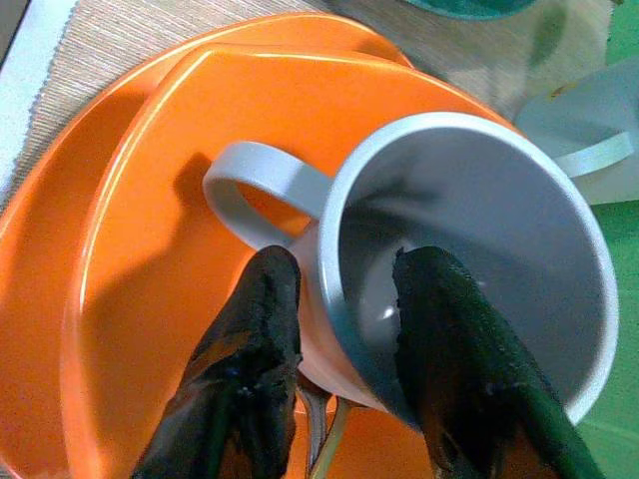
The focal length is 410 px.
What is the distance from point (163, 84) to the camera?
103mm

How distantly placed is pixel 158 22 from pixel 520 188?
0.152m

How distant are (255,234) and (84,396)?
0.065m

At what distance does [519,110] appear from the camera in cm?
24.6

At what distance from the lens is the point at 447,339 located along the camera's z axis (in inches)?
2.67

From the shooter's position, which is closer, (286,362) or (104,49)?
(286,362)

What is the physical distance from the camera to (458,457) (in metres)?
0.065

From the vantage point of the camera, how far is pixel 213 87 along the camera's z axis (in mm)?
111

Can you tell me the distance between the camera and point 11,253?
124mm

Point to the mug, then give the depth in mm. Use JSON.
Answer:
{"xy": [480, 248], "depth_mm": 146}

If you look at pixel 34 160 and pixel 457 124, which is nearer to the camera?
pixel 457 124

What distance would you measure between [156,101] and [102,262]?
42 mm

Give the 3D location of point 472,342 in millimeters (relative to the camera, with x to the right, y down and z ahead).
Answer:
(24, 17, 64)

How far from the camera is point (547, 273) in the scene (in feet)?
0.417

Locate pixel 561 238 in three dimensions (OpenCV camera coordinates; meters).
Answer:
(0.073, 0.001, 0.122)

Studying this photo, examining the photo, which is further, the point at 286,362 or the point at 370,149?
the point at 370,149

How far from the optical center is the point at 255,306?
0.073m

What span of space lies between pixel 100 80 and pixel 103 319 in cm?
10.1
